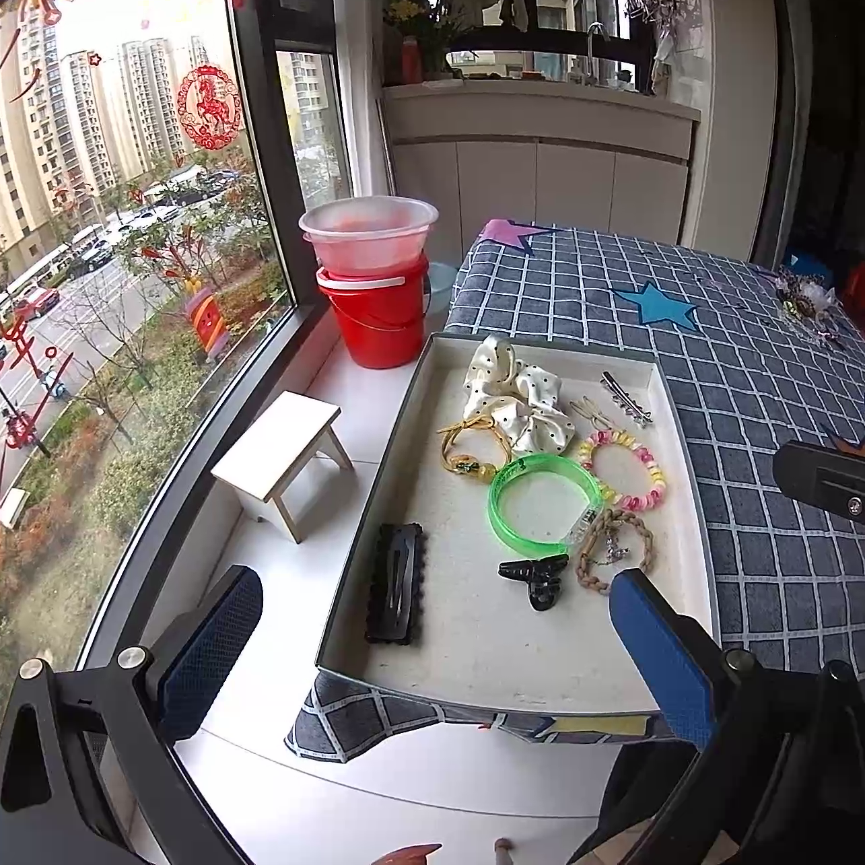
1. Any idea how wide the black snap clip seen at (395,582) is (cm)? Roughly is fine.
3 centimetres
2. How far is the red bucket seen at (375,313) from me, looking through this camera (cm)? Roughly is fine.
113 centimetres
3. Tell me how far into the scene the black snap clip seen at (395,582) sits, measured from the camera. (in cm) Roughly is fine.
23 centimetres
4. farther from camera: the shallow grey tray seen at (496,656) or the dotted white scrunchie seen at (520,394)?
the dotted white scrunchie
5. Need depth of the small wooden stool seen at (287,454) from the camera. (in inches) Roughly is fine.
33 inches
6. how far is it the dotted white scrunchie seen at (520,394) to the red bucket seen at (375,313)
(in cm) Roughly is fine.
91 centimetres
